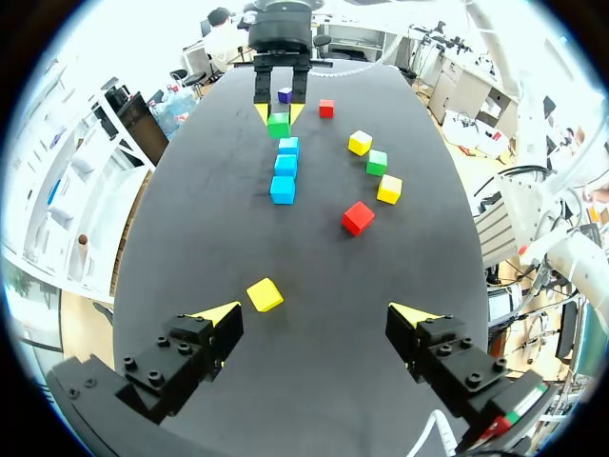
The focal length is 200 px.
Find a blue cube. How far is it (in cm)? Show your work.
Position in the image: (282, 185)
Edges: (283, 176), (283, 204)
Span in the image = 204 − 176 = 28 px
Real span ≈ 4.1 cm
Depth = focal length × real span / span in the image = 200 × 4.1 / 28 = 29.3 cm
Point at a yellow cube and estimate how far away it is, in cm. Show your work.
Position in the image: (265, 295)
Edges: (257, 283), (272, 308)
Span in the image = √((272 − 257)² + (308 − 283)²) = 29 px
Real span ≈ 3.4 cm
Depth = focal length × real span / span in the image = 200 × 3.4 / 29 = 23.4 cm
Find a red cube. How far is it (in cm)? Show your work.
Position in the image: (358, 218)
Edges: (349, 209), (366, 227)
Span in the image = √((366 − 349)² + (227 − 209)²) = 25 px
Real span ≈ 3.3 cm
Depth = focal length × real span / span in the image = 200 × 3.3 / 25 = 26.4 cm
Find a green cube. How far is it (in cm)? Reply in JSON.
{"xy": [278, 123], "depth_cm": 25.1}
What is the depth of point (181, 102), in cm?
133.3
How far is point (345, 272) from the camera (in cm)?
25.8
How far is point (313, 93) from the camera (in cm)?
43.5
